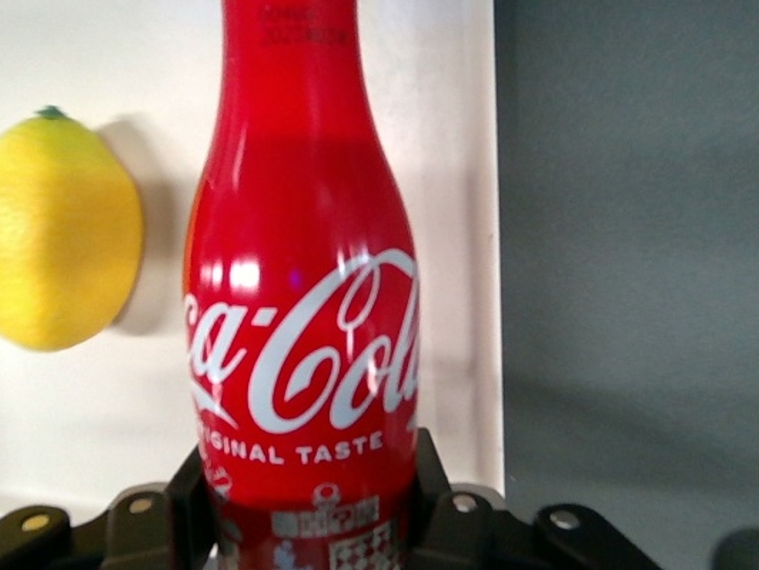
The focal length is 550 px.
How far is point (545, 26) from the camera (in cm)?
15.8
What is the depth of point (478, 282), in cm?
18.1
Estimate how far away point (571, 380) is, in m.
0.18
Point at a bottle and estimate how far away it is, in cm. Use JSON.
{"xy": [304, 280], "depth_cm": 9.8}
